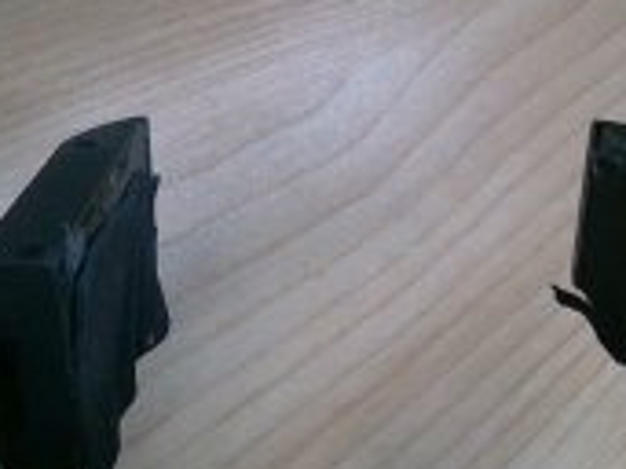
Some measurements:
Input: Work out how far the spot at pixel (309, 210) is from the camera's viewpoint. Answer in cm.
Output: Somewhere near 14.7 cm.
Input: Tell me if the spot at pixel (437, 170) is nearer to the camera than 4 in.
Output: no
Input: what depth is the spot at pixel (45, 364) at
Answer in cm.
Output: Approximately 7.0 cm.
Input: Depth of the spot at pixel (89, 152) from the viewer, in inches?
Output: It's roughly 3.5 in from the lens.
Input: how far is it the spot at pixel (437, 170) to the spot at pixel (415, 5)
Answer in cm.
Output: approx 3.9 cm
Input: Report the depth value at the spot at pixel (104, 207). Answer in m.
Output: Around 0.081 m.
